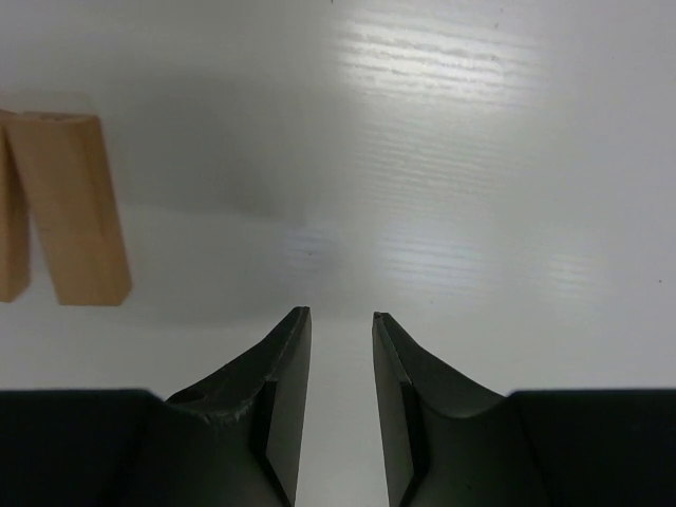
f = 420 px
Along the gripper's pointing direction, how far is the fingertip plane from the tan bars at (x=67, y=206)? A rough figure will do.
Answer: I'd say 3 centimetres.
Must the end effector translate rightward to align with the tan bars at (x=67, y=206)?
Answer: no
